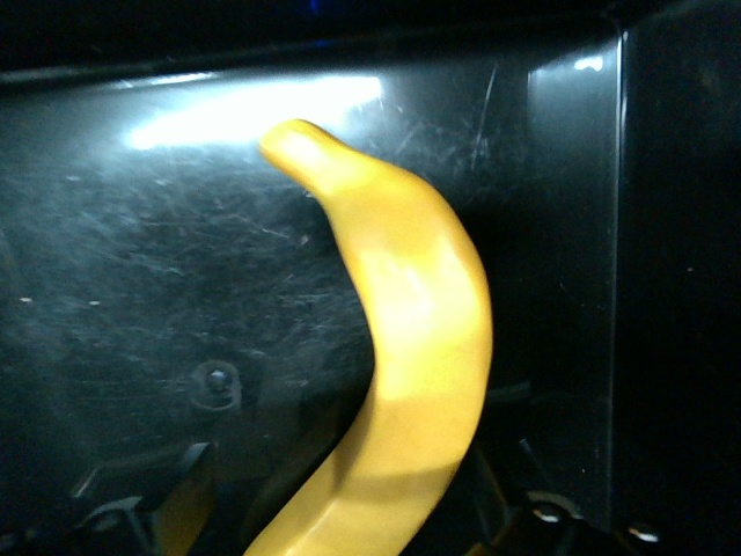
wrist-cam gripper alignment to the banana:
right: 20 mm / up: 74 mm
